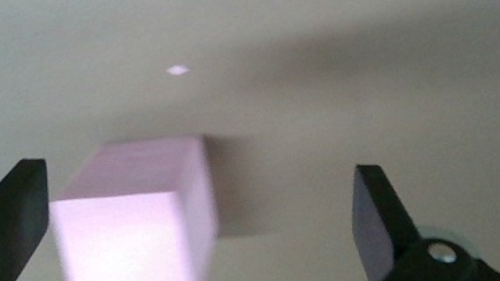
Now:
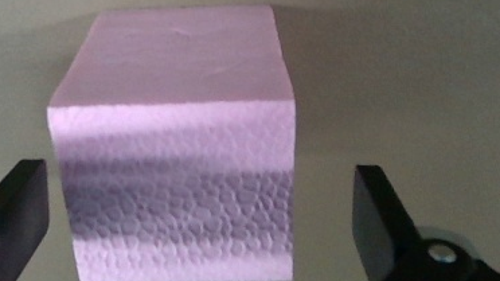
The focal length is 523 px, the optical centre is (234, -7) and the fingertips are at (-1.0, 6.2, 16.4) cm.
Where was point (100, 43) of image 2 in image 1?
[93, 164]
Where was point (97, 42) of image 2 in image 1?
[92, 164]
